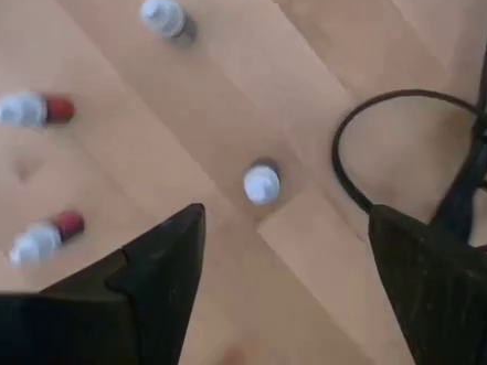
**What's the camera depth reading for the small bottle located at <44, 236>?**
around 19.4 cm

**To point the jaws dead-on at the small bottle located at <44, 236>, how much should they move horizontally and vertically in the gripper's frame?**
left 12.8 cm; down 4.9 cm

